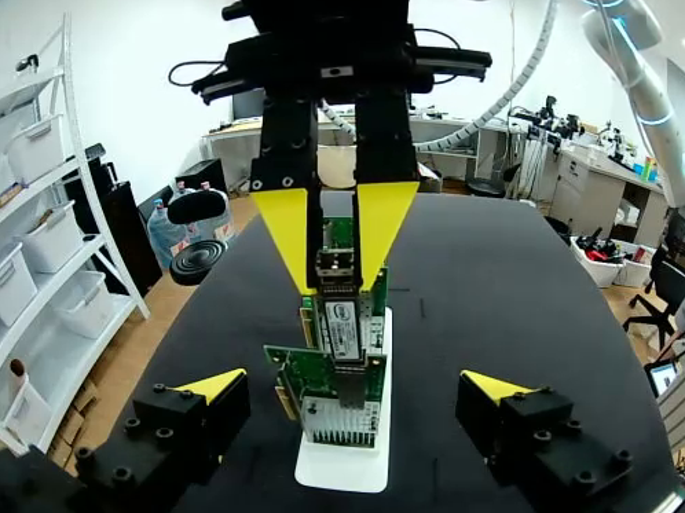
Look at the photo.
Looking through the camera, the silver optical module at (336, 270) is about 10 cm away.
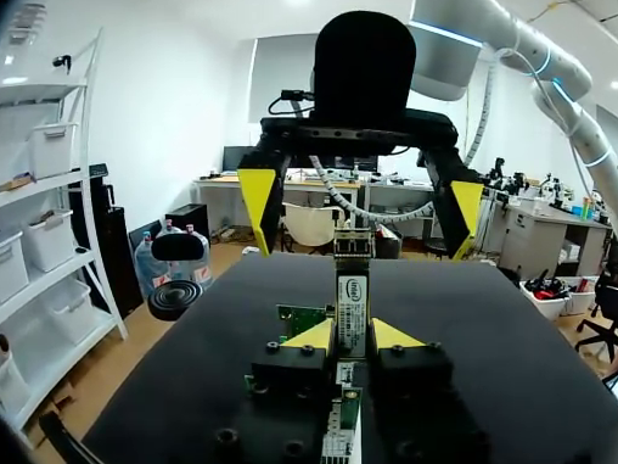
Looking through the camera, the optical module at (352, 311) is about 11 cm away.
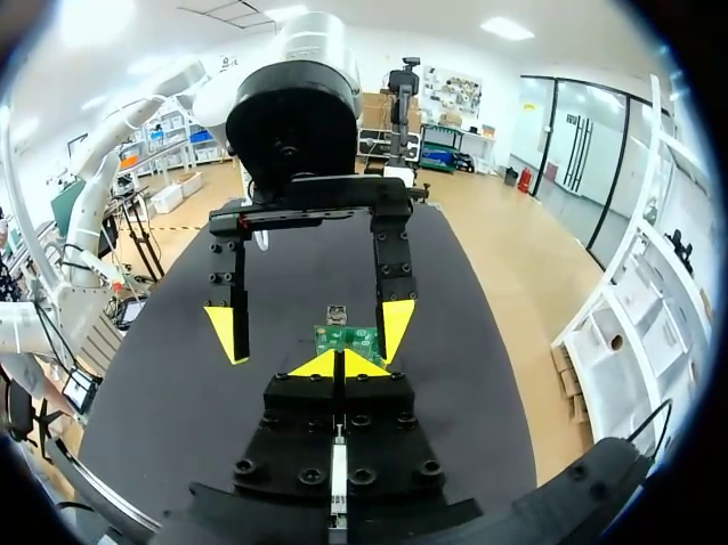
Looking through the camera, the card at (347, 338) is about 20 cm away.
